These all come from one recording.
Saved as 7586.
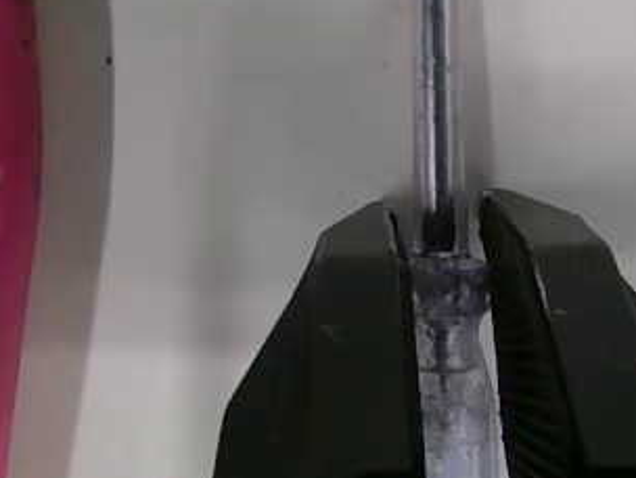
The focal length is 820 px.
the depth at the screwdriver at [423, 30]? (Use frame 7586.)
9.4 centimeters
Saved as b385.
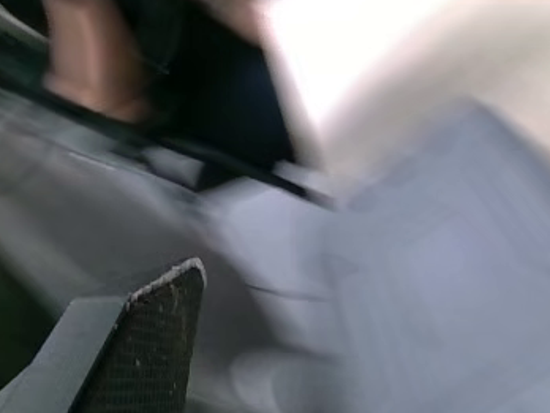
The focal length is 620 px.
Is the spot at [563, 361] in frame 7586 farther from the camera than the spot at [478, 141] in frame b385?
No
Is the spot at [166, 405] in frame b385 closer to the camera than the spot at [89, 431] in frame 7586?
Yes
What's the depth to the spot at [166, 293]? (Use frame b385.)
8.9 centimeters
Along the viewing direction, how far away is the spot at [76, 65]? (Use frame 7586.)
9.8 centimeters
